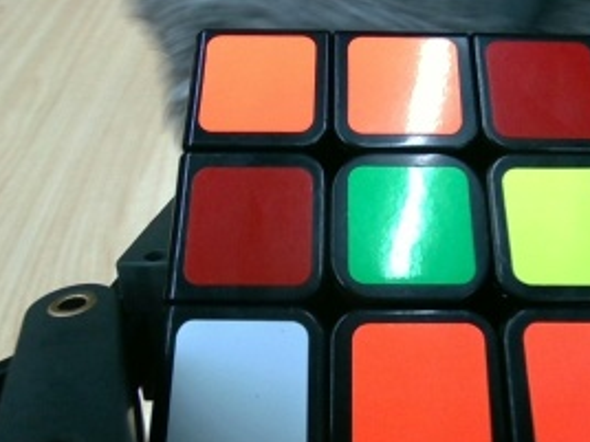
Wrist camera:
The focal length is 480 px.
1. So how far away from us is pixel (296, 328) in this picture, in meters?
0.07 m
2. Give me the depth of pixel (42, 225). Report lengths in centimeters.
23 cm
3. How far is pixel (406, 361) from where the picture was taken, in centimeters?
6 cm
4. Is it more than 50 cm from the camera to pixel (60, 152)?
Nope
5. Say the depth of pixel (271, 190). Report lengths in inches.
3 in
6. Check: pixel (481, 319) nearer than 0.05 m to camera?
Nope
